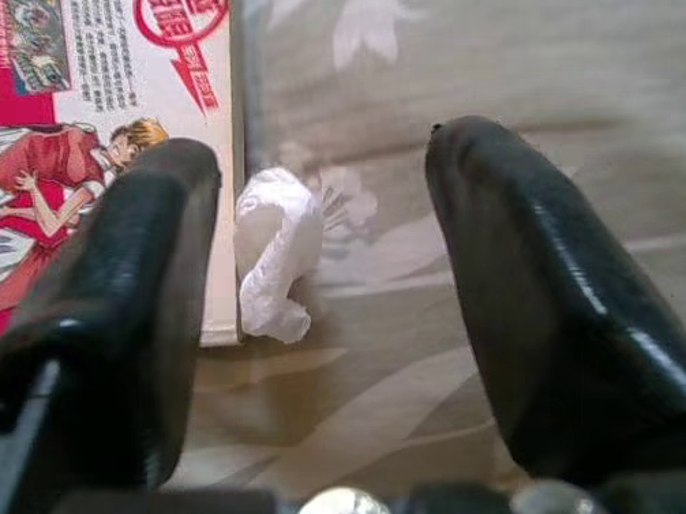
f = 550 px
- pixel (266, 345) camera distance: 17.2 cm
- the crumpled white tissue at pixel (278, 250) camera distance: 14.9 cm
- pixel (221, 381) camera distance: 17.5 cm
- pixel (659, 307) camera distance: 6.2 cm
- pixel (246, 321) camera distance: 14.9 cm
